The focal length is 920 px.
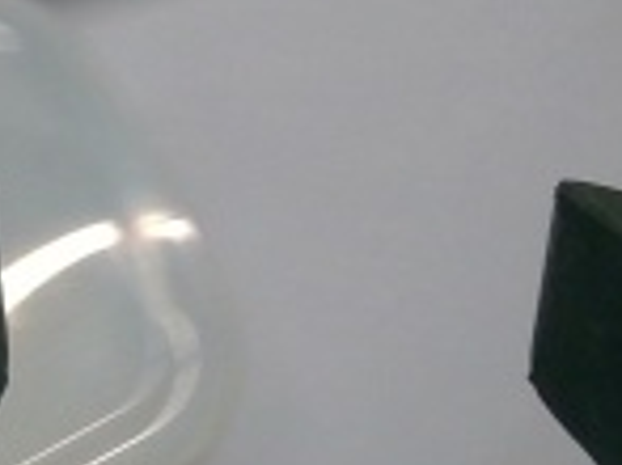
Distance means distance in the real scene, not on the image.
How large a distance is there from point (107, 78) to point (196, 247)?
0.182 feet

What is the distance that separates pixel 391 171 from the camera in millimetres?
280

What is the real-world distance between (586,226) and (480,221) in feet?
0.599

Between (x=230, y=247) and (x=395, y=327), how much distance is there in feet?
0.168

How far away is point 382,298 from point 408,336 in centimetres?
1.3

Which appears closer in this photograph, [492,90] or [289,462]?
[289,462]

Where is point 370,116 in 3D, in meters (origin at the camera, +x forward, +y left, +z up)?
(0.286, -0.017, 0.035)

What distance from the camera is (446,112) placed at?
0.298m

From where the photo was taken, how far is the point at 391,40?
0.990 feet

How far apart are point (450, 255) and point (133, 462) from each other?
116 millimetres

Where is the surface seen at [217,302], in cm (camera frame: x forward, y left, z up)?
(24.0, 2.5, -1.8)

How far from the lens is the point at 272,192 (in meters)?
0.262

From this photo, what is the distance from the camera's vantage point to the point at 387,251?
0.878 ft

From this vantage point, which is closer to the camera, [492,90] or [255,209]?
[255,209]

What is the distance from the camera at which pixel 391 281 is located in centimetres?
26.4

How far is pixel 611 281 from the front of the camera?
99 millimetres

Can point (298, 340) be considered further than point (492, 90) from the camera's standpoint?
No

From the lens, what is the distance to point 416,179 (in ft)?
0.927

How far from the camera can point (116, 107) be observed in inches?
9.96

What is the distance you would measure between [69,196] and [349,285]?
0.080 meters

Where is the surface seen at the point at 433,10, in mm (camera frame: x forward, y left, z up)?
(314, -40, 73)
